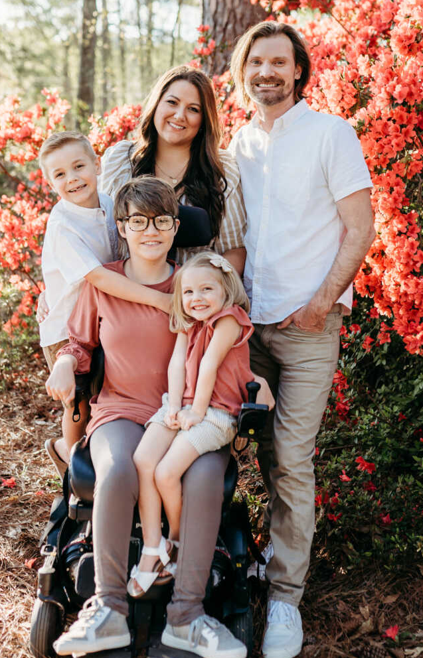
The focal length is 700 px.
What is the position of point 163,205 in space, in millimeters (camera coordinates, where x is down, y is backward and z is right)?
(-463, -2591, -181)

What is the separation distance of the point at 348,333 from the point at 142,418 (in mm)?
1532

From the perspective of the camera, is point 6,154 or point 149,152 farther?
point 6,154

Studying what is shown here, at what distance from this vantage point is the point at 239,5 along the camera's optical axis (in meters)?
4.87

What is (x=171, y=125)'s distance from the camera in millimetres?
2821

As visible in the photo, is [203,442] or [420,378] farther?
[420,378]

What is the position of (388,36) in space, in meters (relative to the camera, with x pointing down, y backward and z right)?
(-1.54, -3.57, 0.93)

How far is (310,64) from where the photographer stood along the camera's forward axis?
2.85 m

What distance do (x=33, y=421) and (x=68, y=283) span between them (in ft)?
7.32

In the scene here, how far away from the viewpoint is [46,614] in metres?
2.54

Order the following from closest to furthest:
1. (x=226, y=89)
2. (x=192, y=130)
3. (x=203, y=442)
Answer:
(x=203, y=442)
(x=192, y=130)
(x=226, y=89)

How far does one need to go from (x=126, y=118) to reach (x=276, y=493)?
2.87 metres

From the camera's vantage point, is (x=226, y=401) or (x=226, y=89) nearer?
(x=226, y=401)

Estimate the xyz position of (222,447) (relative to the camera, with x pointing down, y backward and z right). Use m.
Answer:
(0.42, -2.49, 0.04)

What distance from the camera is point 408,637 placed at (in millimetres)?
2726

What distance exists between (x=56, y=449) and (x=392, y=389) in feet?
5.30

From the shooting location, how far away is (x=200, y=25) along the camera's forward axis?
4881mm

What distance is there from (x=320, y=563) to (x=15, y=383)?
295 centimetres

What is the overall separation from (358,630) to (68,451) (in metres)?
1.33

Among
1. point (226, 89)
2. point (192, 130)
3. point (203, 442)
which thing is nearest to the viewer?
point (203, 442)

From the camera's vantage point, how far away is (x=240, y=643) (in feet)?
7.54

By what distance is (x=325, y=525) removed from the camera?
3.22 meters

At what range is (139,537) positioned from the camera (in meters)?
2.50
